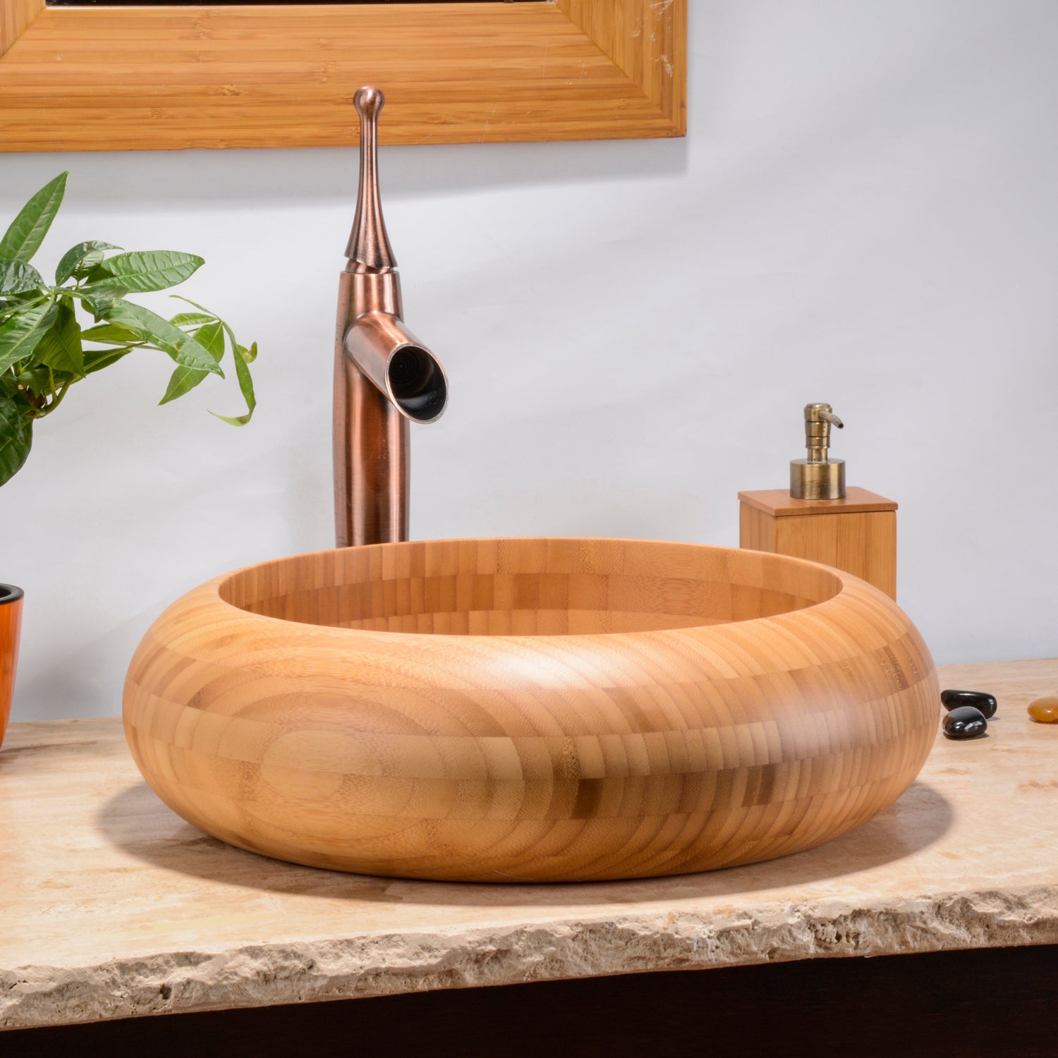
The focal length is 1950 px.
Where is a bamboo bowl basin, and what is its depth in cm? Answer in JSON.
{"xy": [530, 710], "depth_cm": 86.0}
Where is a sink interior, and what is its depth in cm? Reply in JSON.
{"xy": [528, 588], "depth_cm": 115.9}
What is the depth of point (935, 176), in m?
1.374
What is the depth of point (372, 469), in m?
1.195
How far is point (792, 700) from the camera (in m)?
0.887
